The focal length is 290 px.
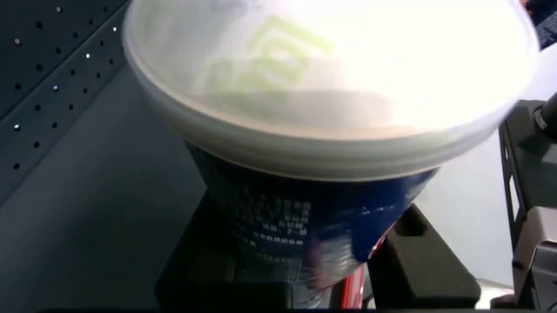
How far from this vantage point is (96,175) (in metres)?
0.269

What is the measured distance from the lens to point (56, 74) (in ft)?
0.912

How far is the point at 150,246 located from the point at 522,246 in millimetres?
455

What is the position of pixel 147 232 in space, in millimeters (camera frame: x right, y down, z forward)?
(-110, 60, 239)

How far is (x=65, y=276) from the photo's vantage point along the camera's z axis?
0.724ft

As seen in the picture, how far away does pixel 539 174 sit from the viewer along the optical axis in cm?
41.4

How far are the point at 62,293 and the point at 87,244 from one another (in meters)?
0.037

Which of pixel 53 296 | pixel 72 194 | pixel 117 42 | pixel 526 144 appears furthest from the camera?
pixel 526 144

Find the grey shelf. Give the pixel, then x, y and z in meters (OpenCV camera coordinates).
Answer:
(87, 235), at (-0.160, 0.062, 0.238)

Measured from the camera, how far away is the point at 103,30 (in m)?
0.324

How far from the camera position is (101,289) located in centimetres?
21.6

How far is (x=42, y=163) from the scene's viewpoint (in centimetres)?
27.5

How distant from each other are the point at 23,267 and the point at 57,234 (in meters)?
0.030

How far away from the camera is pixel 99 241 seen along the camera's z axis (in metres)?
0.235

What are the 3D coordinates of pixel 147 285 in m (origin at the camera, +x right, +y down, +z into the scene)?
(-0.100, 0.095, 0.218)

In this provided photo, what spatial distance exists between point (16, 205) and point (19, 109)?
0.282 ft

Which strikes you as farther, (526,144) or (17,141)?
(526,144)

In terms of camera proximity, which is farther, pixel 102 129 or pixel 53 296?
pixel 102 129
